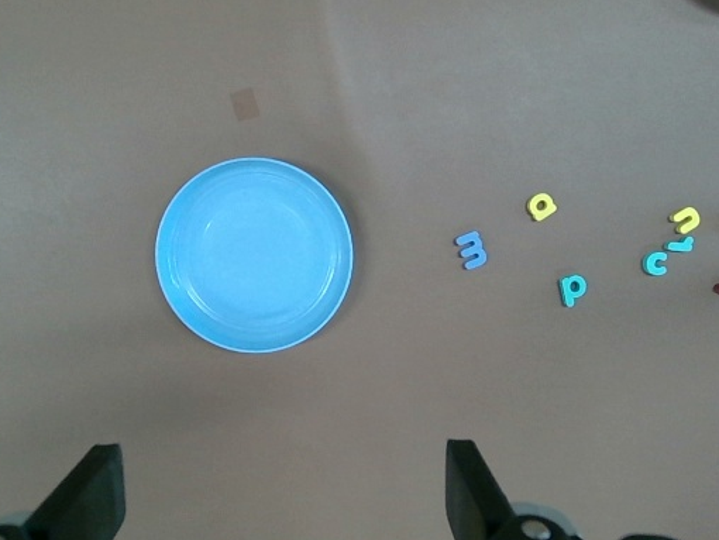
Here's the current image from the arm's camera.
The forward offset of the blue plate located at column 253, row 247 from the gripper's fingertips along the gripper's axis is 16.0 inches.
In the wrist camera view, aligning the jaws with the blue plate located at column 253, row 247 takes a move of 2.4 inches left and 1.0 inches up.
